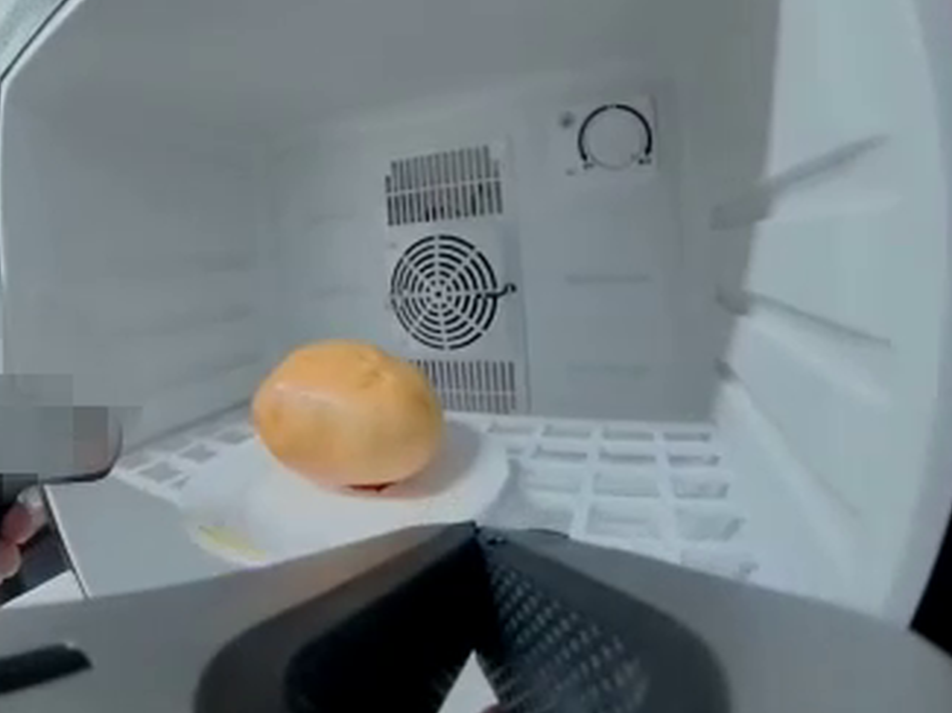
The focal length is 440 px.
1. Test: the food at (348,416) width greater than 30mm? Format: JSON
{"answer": true}
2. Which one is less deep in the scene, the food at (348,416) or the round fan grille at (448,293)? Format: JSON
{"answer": "food"}
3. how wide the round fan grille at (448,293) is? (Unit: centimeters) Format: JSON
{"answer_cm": 8.0}
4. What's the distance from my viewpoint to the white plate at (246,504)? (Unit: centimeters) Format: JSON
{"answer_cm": 18.3}
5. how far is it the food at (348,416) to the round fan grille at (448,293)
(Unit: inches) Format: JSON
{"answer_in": 5.6}
